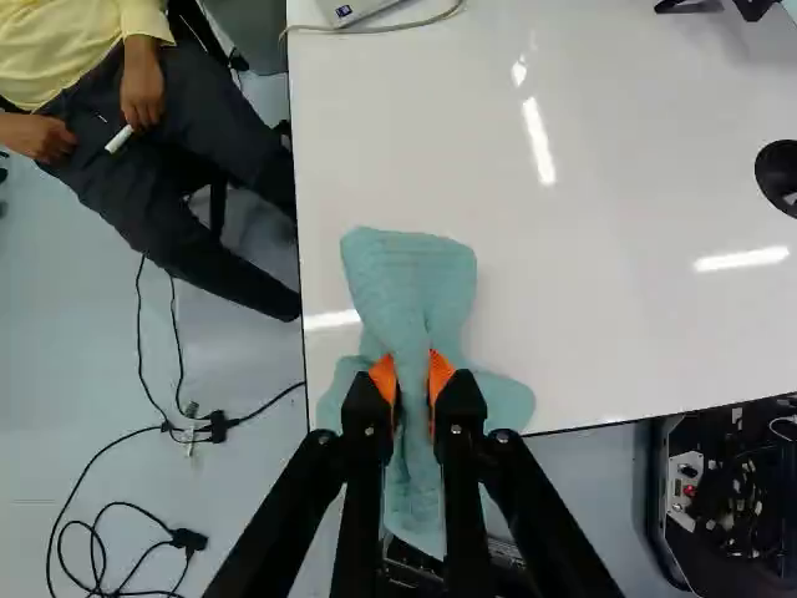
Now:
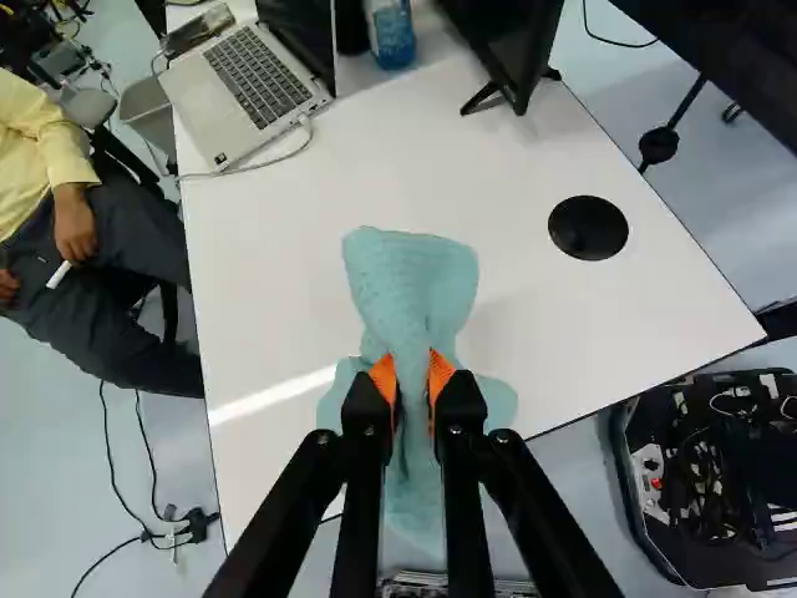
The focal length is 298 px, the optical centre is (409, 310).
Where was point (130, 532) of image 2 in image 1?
[150, 420]
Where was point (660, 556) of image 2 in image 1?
[672, 559]
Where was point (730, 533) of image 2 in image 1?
[755, 554]
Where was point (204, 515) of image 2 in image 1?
[226, 418]
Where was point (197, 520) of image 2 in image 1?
[218, 422]
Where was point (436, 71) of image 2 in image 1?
out of view
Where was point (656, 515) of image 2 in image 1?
[680, 520]
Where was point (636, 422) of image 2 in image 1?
[683, 429]
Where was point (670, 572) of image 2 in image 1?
[677, 577]
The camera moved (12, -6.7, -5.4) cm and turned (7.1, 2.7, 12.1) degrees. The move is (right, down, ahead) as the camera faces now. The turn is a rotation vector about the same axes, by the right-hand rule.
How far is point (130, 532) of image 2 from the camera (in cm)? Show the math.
In image 1: (150, 420)
Lens distortion: too large to triangulate
Estimated depth ≈ 107.0 cm
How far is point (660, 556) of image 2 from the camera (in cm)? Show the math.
In image 1: (672, 559)
Lens distortion: too large to triangulate
Estimated depth ≈ 75.4 cm
